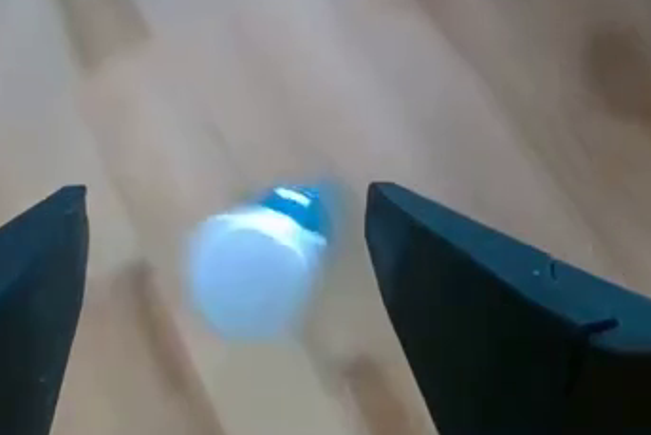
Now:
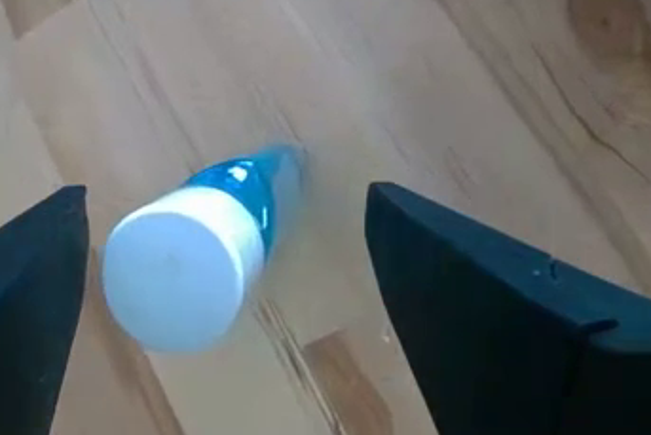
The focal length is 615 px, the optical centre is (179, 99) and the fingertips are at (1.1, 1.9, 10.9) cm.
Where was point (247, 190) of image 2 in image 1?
[298, 215]
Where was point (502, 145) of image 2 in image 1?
[522, 186]
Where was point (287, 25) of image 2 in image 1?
[328, 72]
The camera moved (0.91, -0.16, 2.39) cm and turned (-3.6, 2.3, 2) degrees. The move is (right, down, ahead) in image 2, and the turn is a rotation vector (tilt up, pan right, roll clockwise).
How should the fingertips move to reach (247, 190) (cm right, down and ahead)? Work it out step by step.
Same point in image 1: (298, 215)
Lens distortion: small
With the camera's turn undone = (298, 215) rotated by (3.6, -2.3, -2) degrees = (275, 171)
Parallax in x = 275 - 247 = 28 px
Pixels from centre = 275 - 179 = 96 px
Depth = (focal length * move right - pixels from centre * move ahead) / parallax = (615 * 0.91 - 96 * 2.39) / 28 = (559.65 - 229.44) / 28 = 330.21 / 28 = 11.8 cm
Right of the camera = (x - centre x) * depth / focal length = (247 - 179) * 11.8 / 615 = 1.3 cm
Down from the camera = (y - centre y) * depth / focal length = (190 - 99) * 11.8 / 615 = 1.7 cm
Offset = (right, down, depth) - fingertips = (1.3, 1.7, 11.8) - (1.1, 1.9, 10.9) = (0.2, -0.2, 0.9) cm
Between the fingers? maybe
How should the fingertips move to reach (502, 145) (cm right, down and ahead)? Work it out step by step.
Same point in image 1: (522, 186)
Lens distortion: small, but the point shifts too little to triangulate reliably
Depth ~ 15.8 cm
Right of the camera = (x - centre x) * depth / focal length = (502 - 179) * 15.8 / 615 = 8.3 cm
Down from the camera = (y - centre y) * depth / focal length = (145 - 99) * 15.8 / 615 = 1.2 cm
Offset = (right, down, depth) - fingertips = (8.3, 1.2, 15.8) - (1.1, 1.9, 10.9) = (7.2, -0.7, 4.9) cm
Between the fingers? no
